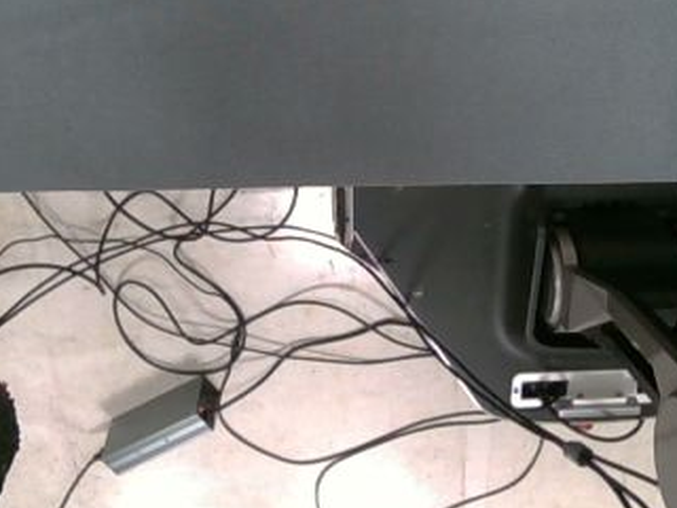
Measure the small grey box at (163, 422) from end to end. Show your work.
True size: about 22.4 cm
Opposite edges: (100, 454), (218, 395)
Apparent size = sqrt((218 - 100)^2 + (454 - 395)^2) = 132 px
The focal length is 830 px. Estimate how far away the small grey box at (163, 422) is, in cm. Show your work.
Distance = focal length * true size / apparent size = 830 * 22.4 / 132 = 140.8 cm
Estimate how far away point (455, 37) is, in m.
0.242
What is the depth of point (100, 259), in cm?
130.5
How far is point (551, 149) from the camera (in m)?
0.262
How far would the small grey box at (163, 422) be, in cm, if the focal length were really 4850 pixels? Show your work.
Distance = focal length * true size / apparent size = 4850 * 22.4 / 132 = 823.0 cm
